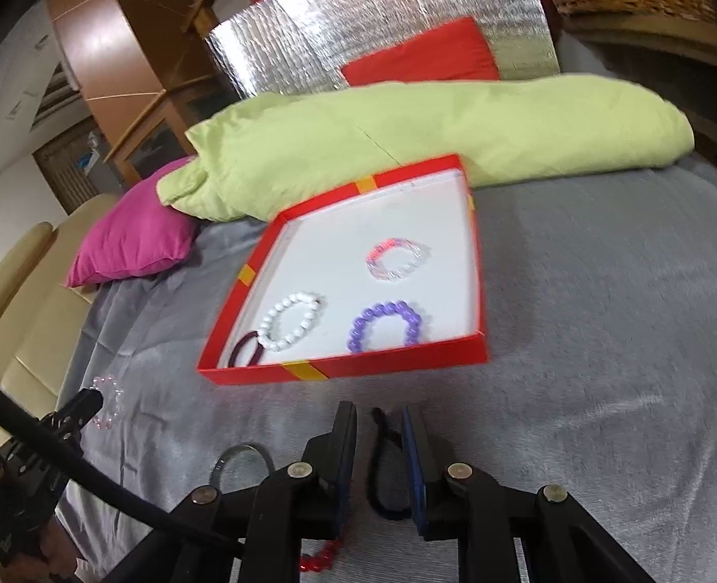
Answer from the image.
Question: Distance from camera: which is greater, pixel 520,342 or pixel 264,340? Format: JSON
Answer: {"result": "pixel 264,340"}

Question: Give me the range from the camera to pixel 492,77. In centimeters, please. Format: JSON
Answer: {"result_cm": 61.3}

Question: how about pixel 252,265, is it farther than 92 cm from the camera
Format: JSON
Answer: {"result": false}

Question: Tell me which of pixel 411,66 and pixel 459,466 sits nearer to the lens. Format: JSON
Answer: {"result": "pixel 459,466"}

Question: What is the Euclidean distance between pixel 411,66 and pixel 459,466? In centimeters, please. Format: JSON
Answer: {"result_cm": 90.4}

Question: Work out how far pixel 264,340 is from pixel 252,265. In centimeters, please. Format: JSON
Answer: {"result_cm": 13.6}

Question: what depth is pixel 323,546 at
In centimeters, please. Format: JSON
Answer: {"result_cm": 13.3}

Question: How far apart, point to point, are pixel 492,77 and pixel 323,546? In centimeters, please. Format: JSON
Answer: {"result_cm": 92.0}

